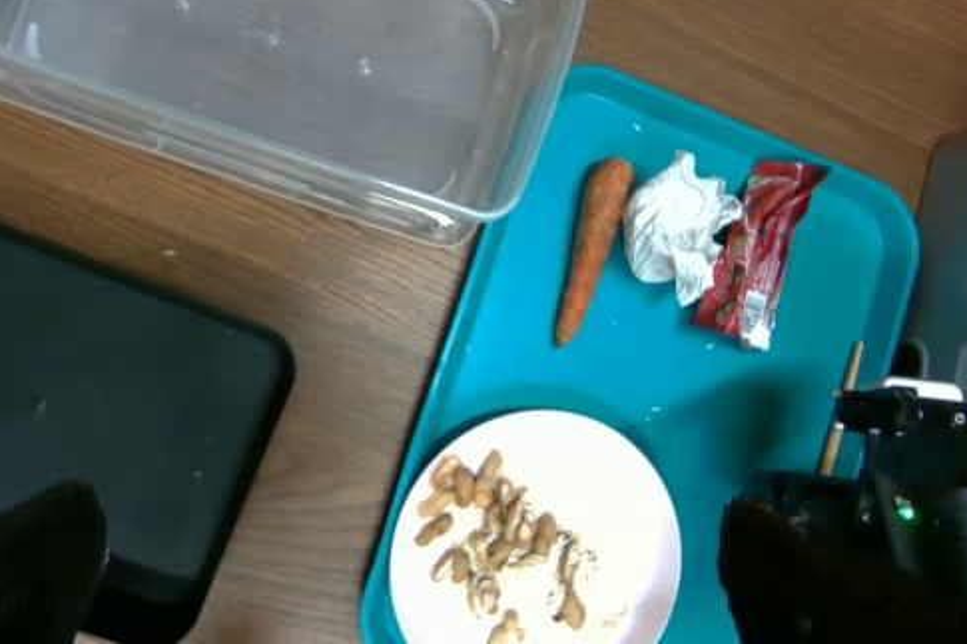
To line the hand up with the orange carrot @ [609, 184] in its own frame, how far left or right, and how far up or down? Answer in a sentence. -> You'd move 123 mm right and 50 mm down.
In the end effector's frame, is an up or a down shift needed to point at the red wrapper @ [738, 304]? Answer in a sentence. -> Move the gripper down.
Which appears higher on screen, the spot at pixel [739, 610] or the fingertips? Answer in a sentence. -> In the shot, the fingertips appear higher than the spot at pixel [739, 610].
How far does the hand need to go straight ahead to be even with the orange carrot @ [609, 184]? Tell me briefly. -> 326 mm along the approach axis.
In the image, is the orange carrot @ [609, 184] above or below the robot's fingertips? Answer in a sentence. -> The orange carrot @ [609, 184] appears above the robot's fingertips in the image.
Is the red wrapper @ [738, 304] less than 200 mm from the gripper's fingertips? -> No
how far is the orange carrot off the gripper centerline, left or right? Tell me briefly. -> 123 mm right, roughly.
